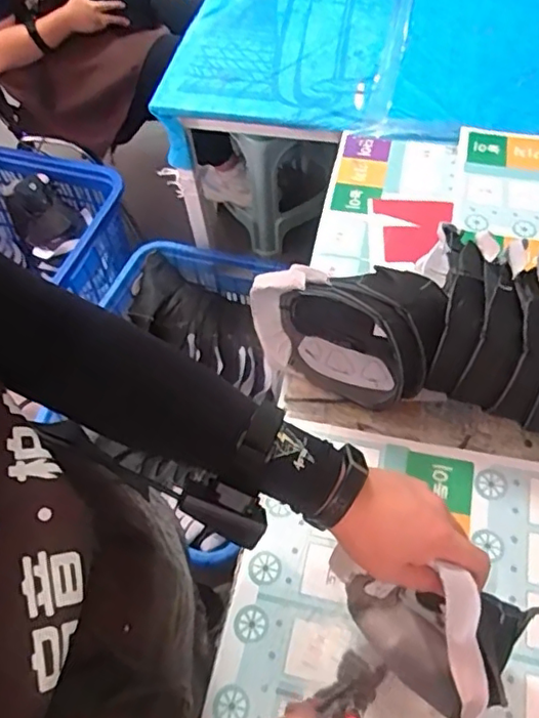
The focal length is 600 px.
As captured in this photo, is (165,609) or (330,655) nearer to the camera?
(165,609)

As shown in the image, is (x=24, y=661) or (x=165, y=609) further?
(x=165, y=609)

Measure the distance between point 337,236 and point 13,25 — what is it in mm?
1095

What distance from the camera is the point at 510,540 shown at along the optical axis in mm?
733

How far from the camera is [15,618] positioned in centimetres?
34.5

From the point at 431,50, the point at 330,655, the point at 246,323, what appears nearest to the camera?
the point at 330,655

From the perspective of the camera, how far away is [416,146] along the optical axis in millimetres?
1147

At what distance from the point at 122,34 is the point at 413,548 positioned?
1648 millimetres

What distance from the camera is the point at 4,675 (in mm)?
325

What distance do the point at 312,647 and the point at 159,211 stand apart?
1605 millimetres

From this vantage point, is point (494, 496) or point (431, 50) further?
point (431, 50)

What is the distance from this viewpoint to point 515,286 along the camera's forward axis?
785 mm

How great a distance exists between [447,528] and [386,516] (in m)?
0.050

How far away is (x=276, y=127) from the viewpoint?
4.023 feet

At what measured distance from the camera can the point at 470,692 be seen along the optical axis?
476mm

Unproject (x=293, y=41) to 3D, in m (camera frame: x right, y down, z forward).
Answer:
(0.056, -0.725, 1.357)

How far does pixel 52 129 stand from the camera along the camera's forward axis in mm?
1754

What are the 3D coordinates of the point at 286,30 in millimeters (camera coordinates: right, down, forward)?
(40, -767, 1387)

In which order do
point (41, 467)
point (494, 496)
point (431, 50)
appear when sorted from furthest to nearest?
point (431, 50), point (494, 496), point (41, 467)

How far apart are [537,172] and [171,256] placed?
0.906 m

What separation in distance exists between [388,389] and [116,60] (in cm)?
132.4

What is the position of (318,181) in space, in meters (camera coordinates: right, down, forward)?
(0.182, -0.657, 2.208)

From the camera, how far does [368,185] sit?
111.3 centimetres
